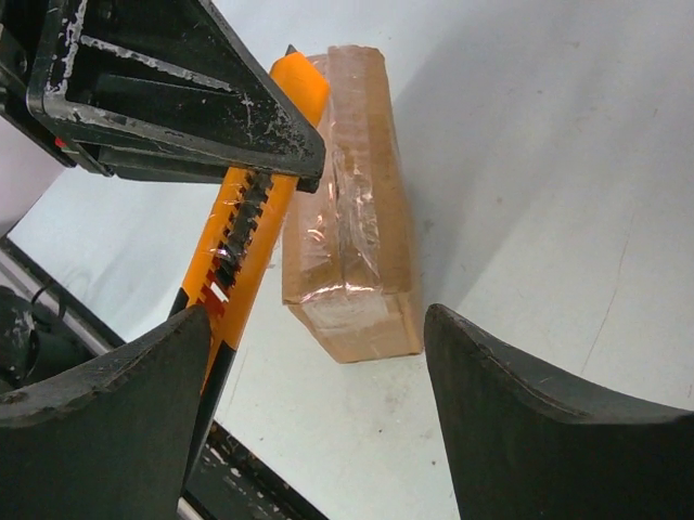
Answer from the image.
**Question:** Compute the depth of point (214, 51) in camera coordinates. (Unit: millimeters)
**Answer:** ~151mm

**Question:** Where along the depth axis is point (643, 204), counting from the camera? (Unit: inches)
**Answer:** ~16.6in

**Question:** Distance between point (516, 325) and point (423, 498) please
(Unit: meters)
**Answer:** ~0.160m

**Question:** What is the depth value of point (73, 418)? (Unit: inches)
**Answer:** ~2.6in

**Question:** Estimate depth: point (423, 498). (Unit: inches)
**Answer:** ~14.5in

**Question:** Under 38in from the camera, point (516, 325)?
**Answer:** Yes

